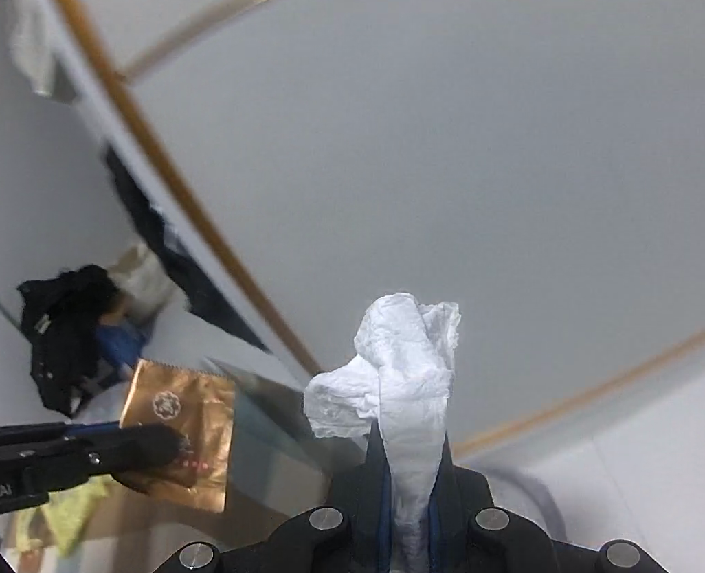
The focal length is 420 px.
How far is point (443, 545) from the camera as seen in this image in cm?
7.0

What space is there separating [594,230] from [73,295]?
60.13 inches

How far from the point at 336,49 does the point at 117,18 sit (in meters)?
0.161

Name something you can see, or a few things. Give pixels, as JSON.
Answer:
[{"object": "crumpled white tissue", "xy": [399, 378]}]

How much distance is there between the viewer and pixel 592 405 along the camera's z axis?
50.5 cm

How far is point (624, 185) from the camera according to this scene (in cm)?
32.1

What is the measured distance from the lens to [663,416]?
0.518 meters

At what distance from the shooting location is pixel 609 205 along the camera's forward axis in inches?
13.10

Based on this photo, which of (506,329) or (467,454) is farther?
(467,454)

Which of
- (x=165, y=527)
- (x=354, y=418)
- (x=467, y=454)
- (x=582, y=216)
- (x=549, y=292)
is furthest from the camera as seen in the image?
(x=467, y=454)

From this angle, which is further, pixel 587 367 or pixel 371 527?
pixel 587 367

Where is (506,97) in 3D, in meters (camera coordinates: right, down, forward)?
(0.108, -0.142, 0.276)

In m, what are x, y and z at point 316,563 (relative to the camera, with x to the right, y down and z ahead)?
(-0.008, 0.052, 0.068)

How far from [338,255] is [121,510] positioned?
30.7 centimetres

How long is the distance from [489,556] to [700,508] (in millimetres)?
610

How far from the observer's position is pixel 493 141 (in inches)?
11.66

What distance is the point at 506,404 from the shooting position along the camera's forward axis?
487 mm

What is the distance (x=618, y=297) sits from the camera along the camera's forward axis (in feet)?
1.312
